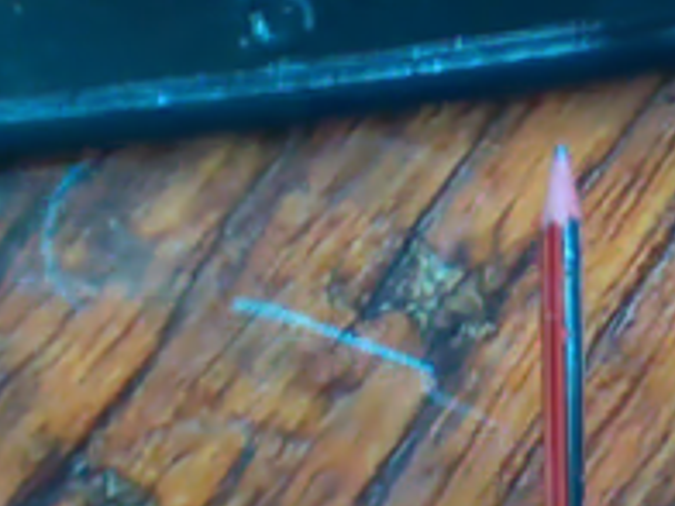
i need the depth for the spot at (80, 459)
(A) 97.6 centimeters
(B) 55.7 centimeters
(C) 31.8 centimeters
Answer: C
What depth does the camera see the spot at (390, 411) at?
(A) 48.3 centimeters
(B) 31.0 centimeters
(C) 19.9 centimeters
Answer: B
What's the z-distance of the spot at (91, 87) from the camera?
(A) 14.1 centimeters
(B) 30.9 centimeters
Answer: B
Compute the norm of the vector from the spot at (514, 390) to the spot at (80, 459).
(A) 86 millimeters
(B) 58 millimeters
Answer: A
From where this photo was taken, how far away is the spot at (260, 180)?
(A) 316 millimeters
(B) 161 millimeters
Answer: A
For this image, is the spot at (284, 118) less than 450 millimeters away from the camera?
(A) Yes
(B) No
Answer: A
